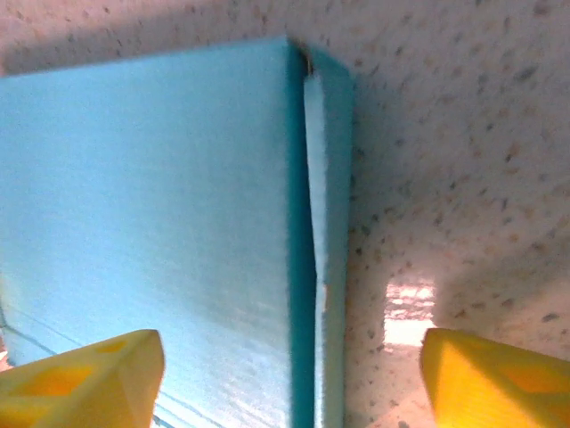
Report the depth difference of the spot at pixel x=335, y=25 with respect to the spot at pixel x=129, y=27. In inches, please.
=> Approximately -1.5 inches.
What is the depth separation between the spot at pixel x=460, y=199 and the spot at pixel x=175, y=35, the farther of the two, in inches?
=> I'd say 1.3 inches.
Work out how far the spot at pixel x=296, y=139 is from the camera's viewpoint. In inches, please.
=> Around 3.4 inches.
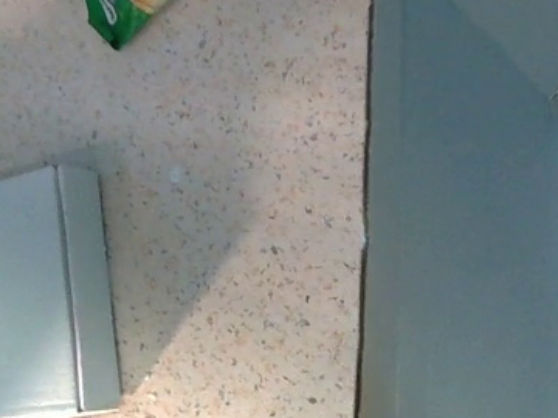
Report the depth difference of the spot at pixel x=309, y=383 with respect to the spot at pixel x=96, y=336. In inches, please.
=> Approximately -1.7 inches.
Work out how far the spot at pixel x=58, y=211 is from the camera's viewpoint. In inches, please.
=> Around 12.9 inches.
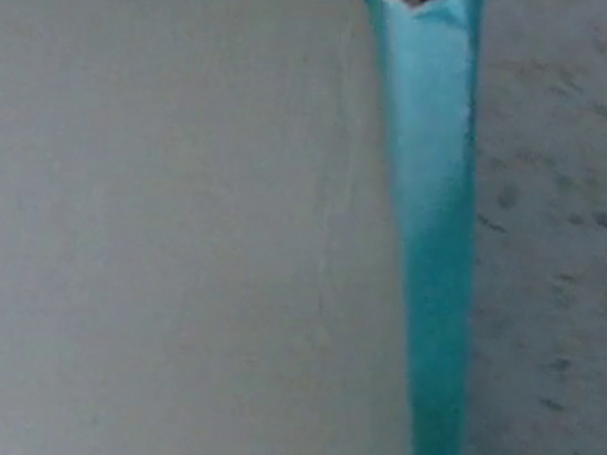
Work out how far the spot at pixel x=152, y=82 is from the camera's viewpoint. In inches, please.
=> Around 6.5 inches.
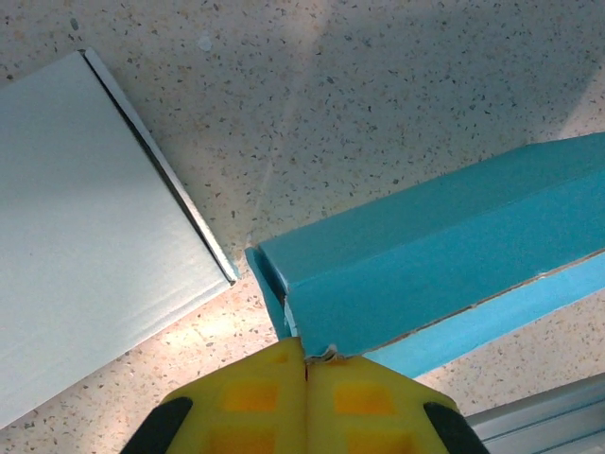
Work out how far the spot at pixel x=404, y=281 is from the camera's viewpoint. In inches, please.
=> Around 4.4 inches.
